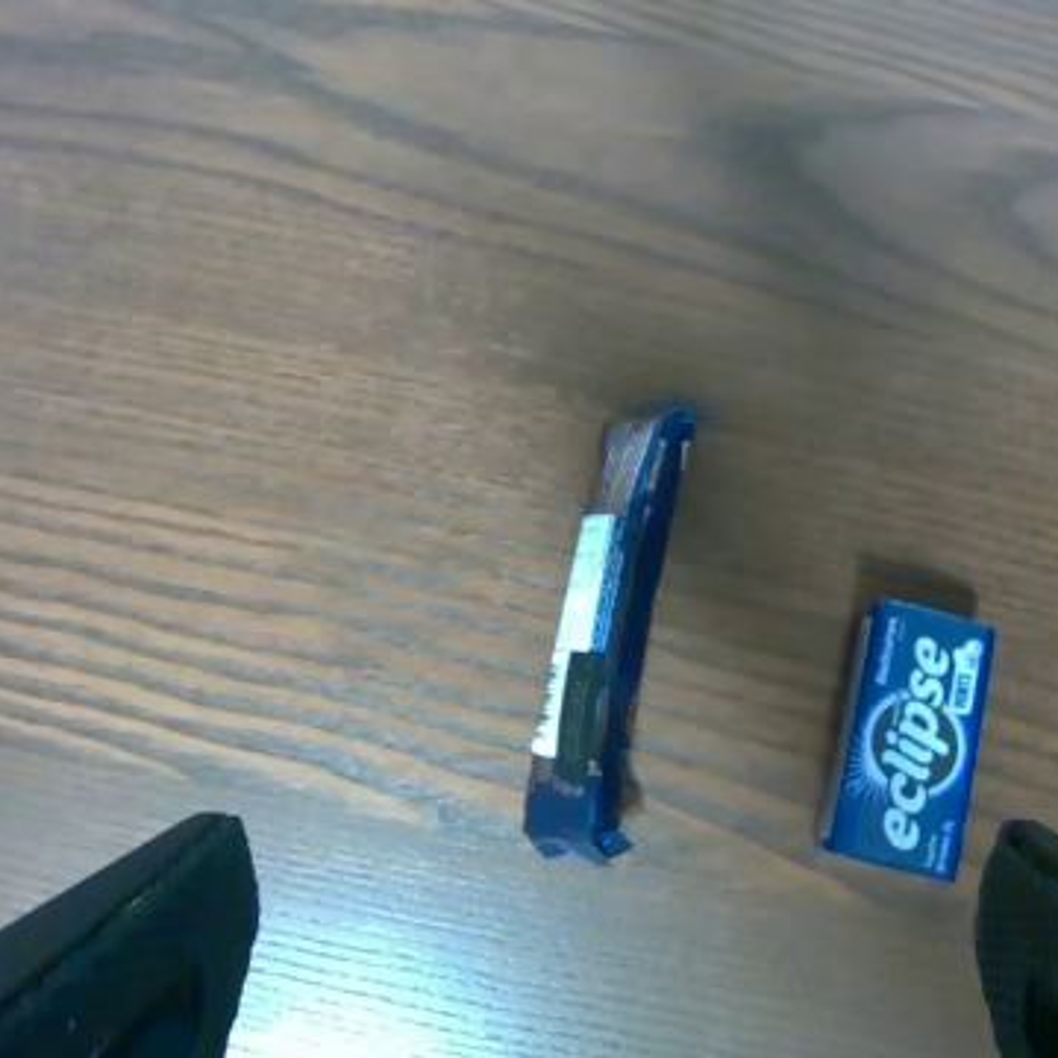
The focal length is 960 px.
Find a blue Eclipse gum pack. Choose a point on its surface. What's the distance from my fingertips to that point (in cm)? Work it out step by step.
Where the fingertips would meet: pixel (599, 869), depth ≈ 9.5 cm
Blue Eclipse gum pack: pixel (927, 650), depth ≈ 28.6 cm
Ahead = object depth − fingertip depth = 28.6 − 9.5 = 19.1 cm
Right of the fingertips ≈ 9.6 cm
Down from the fingertips ≈ 0.2 cm
Total distance = √(ahead² + right² + down²) = √(19.1² + 9.6² + 0.2²) = 21.4 cm
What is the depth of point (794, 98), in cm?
35.3
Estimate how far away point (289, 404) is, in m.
0.314
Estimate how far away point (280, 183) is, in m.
0.332
